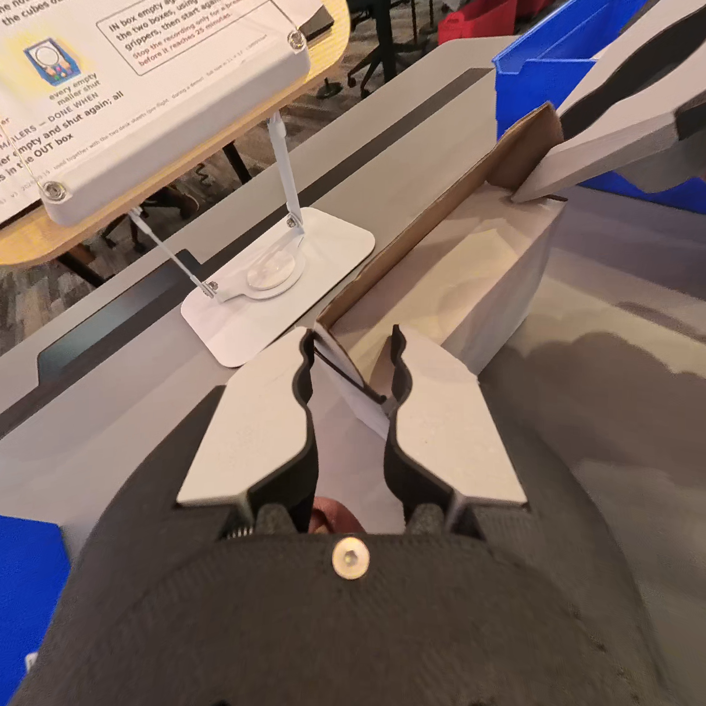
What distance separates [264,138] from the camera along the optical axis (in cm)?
252.2

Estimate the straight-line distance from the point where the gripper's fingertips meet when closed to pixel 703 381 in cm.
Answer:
23.0

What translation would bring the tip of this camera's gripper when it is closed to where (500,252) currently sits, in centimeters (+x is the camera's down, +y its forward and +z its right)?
(-4.1, 0.9, 7.5)

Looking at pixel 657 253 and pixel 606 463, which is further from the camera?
pixel 657 253

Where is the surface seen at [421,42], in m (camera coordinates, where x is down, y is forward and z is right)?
(-2.716, 2.587, 0.602)

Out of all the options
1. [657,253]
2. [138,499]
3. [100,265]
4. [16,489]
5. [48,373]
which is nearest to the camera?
[138,499]

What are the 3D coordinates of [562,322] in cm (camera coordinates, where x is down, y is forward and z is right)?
(-2.4, 23.5, 16.7)

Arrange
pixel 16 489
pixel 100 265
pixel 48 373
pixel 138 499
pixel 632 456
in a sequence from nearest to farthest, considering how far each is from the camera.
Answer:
pixel 138 499 → pixel 632 456 → pixel 16 489 → pixel 48 373 → pixel 100 265

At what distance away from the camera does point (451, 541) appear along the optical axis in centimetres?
5.1

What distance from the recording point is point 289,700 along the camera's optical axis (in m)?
0.036

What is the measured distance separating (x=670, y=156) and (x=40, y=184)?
328 millimetres

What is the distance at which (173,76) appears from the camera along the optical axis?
203 mm

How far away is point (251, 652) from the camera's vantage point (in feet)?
0.130

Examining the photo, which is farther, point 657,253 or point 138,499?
point 657,253

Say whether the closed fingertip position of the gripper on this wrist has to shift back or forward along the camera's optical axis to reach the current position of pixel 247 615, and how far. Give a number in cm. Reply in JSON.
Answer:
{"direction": "back", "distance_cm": 10.0}

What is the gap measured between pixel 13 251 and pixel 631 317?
0.427m

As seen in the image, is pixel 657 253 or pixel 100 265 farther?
pixel 100 265

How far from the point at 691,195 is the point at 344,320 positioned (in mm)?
321

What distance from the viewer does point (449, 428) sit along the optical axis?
0.077 metres

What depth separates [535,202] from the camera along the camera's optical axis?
0.163 meters

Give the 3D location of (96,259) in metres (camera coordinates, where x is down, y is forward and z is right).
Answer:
(-0.673, 2.137, -1.853)

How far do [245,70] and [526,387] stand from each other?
0.973 feet

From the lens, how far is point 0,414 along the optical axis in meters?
0.374

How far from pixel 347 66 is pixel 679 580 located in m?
4.048

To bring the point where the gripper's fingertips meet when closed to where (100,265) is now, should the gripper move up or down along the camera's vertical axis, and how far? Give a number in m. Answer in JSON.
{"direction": "up", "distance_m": 0.606}

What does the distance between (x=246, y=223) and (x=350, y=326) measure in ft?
1.310

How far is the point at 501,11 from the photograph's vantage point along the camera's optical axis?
1.853m
